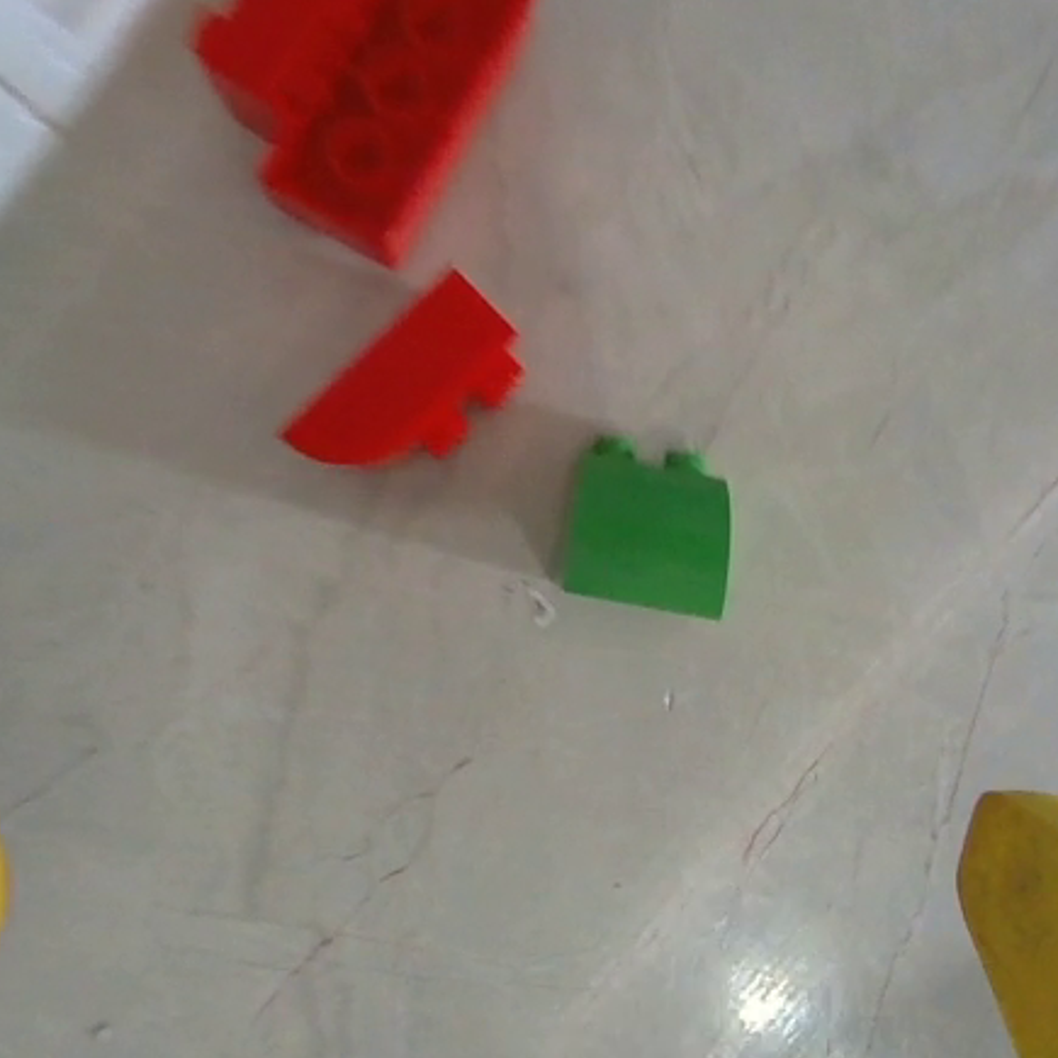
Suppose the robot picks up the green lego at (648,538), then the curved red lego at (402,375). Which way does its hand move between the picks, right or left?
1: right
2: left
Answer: 2
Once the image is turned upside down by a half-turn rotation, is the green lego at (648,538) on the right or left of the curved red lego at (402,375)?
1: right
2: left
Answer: 2
